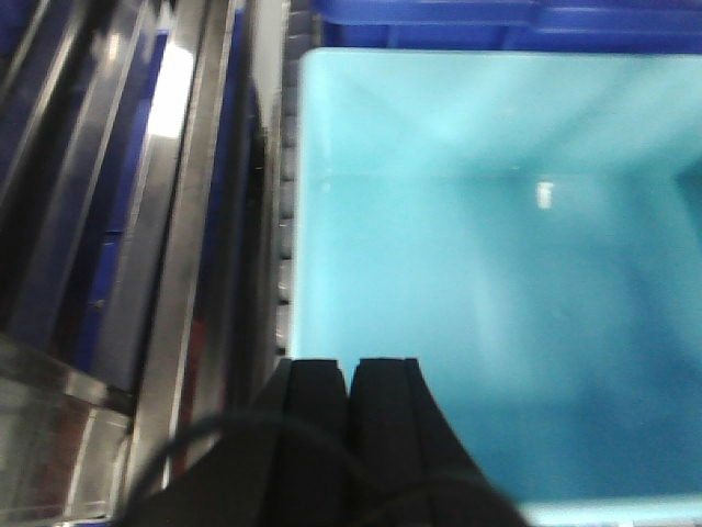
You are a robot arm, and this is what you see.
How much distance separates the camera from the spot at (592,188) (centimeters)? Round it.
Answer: 39 centimeters
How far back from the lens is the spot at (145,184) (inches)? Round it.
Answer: 15 inches
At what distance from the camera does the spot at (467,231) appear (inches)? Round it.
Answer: 15 inches
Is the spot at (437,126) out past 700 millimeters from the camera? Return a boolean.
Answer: false
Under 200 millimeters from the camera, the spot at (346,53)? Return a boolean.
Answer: false
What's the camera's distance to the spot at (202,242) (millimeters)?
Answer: 357 millimeters
